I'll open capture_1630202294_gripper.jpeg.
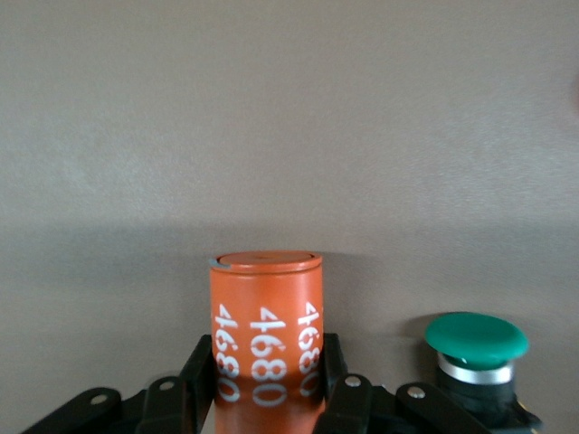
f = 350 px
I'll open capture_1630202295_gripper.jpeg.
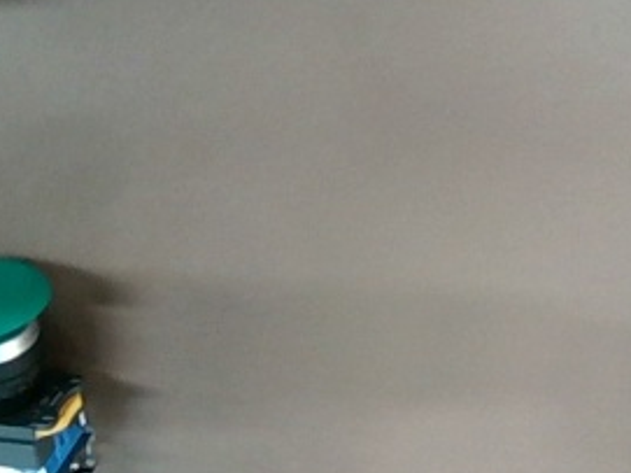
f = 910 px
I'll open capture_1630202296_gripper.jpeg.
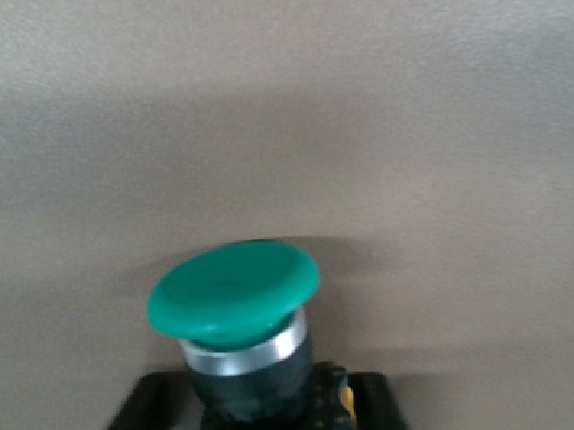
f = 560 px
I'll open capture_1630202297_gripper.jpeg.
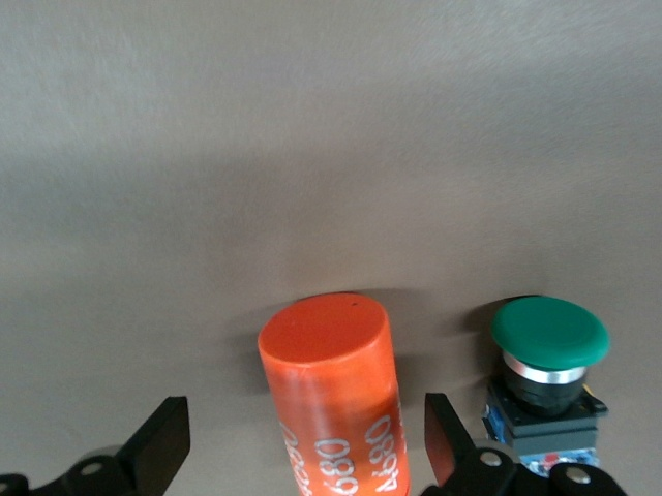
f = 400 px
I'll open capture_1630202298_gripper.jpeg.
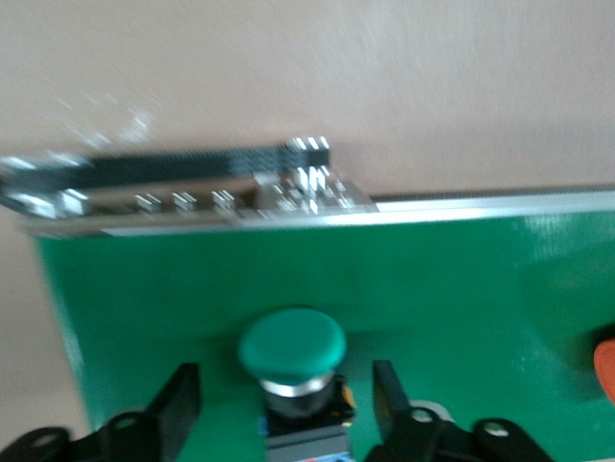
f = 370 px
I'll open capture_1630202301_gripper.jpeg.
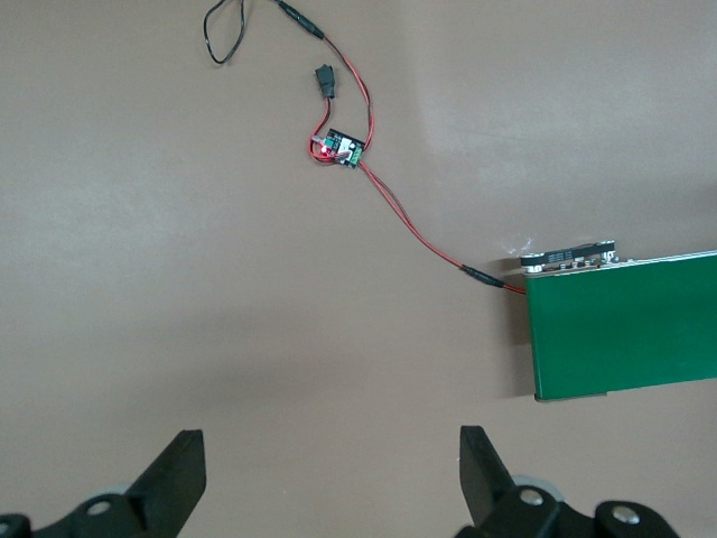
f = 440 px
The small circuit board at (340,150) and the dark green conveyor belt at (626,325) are 40.1 centimetres apart.
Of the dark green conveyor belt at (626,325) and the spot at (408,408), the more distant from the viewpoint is the spot at (408,408).
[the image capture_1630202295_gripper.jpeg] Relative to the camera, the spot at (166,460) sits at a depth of 29.4 centimetres.
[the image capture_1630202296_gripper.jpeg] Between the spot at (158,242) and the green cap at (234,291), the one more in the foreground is the green cap at (234,291).
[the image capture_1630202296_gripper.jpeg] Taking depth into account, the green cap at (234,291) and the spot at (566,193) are 8.3 centimetres apart.
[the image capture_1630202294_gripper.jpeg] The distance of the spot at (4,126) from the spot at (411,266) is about 21.6 centimetres.
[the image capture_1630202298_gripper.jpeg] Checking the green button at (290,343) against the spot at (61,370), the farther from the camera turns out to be the spot at (61,370).
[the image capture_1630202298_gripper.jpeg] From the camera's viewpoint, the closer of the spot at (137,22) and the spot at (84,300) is the spot at (84,300).
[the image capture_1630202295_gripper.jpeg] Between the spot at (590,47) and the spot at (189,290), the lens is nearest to the spot at (590,47).
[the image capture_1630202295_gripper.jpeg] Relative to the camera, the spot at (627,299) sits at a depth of 23.8 centimetres.
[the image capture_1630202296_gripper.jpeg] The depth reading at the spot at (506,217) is 13.7 centimetres.
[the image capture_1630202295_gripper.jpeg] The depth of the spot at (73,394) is 27.7 centimetres.
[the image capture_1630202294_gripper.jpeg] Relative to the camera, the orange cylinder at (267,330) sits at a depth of 12.7 centimetres.
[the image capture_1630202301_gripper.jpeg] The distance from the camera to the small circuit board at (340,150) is 54.5 centimetres.
